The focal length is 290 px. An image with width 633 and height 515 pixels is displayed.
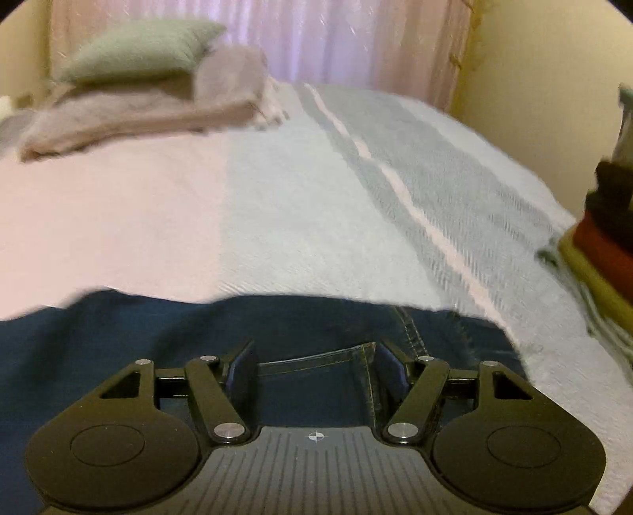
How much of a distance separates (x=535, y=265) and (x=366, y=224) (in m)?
0.235

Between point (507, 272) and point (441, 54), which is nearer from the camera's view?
point (507, 272)

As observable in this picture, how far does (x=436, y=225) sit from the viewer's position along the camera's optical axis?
1.116 feet

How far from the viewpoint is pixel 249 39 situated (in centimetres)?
117.5

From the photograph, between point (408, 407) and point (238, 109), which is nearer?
point (408, 407)

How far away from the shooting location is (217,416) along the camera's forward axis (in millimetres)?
61

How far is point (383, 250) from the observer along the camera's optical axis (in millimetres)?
298

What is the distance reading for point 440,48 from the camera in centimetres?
127.2

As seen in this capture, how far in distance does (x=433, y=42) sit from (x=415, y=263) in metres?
1.776

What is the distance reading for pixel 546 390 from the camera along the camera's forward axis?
0.571ft

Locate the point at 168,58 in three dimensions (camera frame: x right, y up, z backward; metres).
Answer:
(-0.324, 0.482, -0.481)

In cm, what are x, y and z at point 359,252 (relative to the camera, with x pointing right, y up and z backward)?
(4.9, 1.8, -29.4)

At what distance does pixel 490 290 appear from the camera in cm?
26.1

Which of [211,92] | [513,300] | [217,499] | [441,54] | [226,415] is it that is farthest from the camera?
[441,54]

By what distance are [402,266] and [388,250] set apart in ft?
0.080

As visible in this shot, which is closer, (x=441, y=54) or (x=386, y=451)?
(x=386, y=451)

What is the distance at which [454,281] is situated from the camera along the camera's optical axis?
267 millimetres

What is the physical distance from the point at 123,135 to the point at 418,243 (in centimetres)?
66.7

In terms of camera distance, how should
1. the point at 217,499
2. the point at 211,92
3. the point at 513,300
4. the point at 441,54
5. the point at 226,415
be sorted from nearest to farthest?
1. the point at 217,499
2. the point at 226,415
3. the point at 513,300
4. the point at 211,92
5. the point at 441,54

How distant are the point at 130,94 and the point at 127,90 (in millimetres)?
19

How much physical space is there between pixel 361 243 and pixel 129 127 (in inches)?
23.66

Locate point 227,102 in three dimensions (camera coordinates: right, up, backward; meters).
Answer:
(-0.182, 0.367, -0.549)

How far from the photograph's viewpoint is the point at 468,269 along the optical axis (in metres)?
0.281
